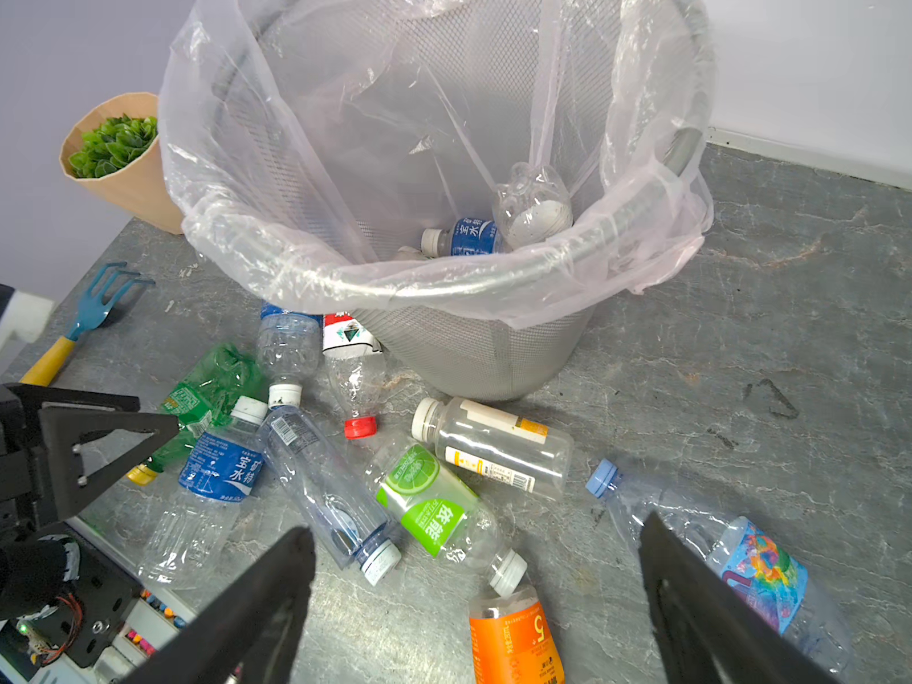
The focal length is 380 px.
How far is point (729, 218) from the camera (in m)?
0.461
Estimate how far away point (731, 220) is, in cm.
46.0
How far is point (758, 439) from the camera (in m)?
0.369
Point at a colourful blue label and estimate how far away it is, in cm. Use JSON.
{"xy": [222, 468], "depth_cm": 36.3}
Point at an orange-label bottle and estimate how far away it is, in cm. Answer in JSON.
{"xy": [514, 649], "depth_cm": 28.7}
